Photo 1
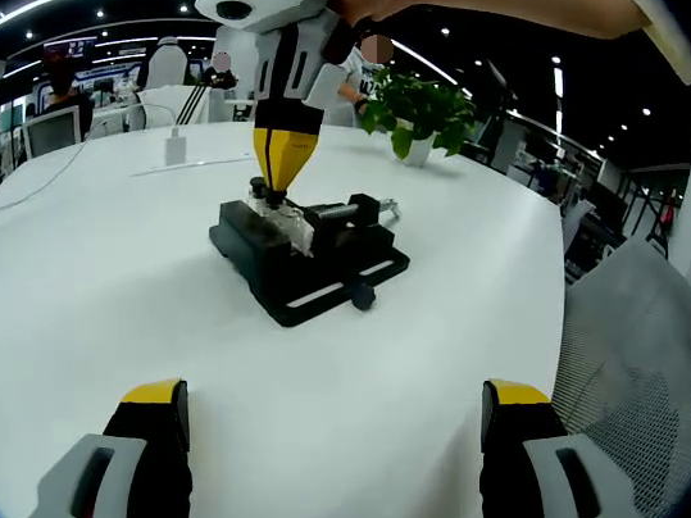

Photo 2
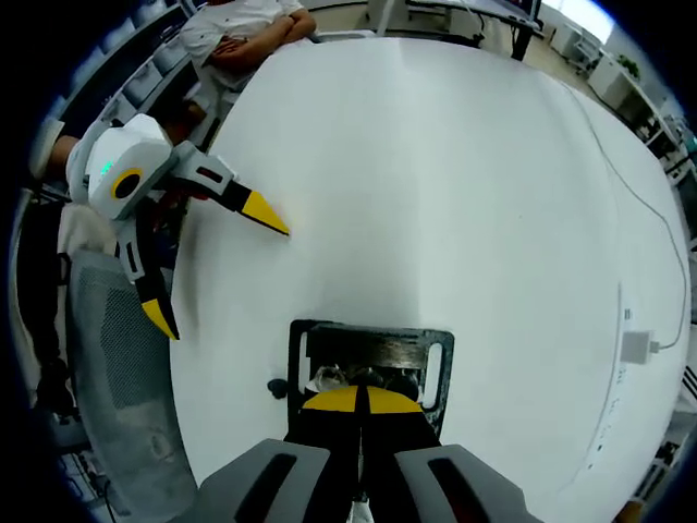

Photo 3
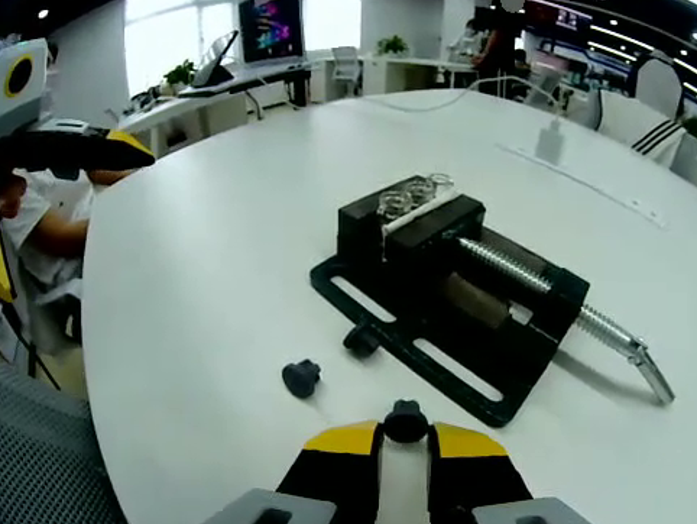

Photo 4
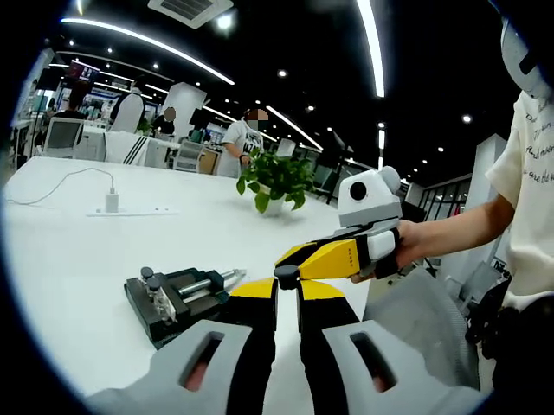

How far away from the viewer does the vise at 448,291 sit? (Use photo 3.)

0.158 metres

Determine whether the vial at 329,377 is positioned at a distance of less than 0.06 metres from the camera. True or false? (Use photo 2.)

False

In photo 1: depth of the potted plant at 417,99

0.641 metres

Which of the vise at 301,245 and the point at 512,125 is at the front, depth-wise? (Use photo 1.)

The vise at 301,245

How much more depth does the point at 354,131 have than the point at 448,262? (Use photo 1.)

1.001 metres

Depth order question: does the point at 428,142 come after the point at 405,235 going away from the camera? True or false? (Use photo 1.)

True

